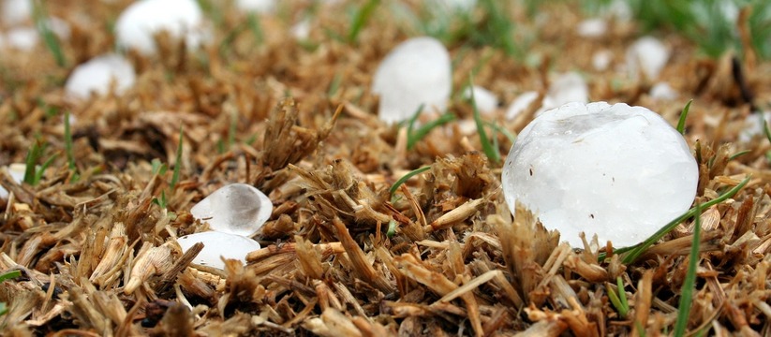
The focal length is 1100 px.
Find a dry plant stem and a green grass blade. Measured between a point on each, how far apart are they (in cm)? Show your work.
Dry plant stem: pixel (361, 259), depth ~ 17.6 cm
Green grass blade: pixel (675, 222), depth ~ 16.9 cm
Offset across the image ~ 4.9 cm
Depth offset = 17.6 - 16.9 = 0.7 cm
Total distance = sqrt(offset across the image**2 + depth offset**2) = sqrt(4.9**2 + 0.7**2) = 4.9 cm
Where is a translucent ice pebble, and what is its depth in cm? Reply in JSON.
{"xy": [601, 171], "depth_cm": 16.9}
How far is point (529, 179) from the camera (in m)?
0.173
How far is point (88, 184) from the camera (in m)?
0.217
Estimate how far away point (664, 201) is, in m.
0.170
